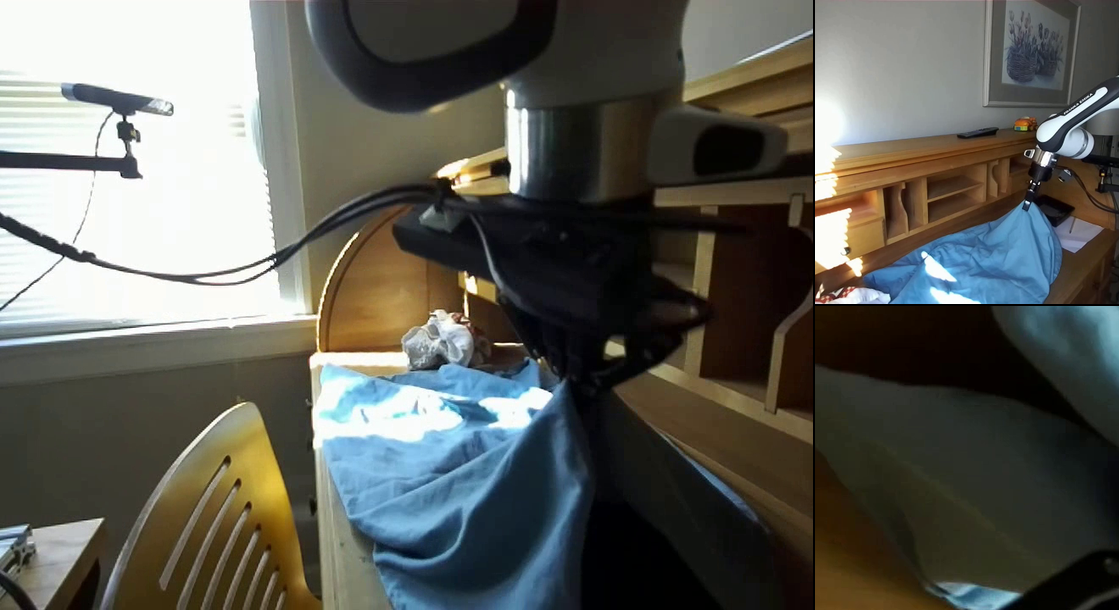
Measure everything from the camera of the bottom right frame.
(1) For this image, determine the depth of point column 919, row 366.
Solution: 31.8 cm.
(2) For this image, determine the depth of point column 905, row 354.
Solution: 31.4 cm.
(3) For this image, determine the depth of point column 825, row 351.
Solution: 31.4 cm.
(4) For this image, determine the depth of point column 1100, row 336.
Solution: 14.1 cm.
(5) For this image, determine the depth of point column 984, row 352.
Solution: 31.3 cm.
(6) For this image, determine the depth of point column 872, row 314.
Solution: 30.4 cm.
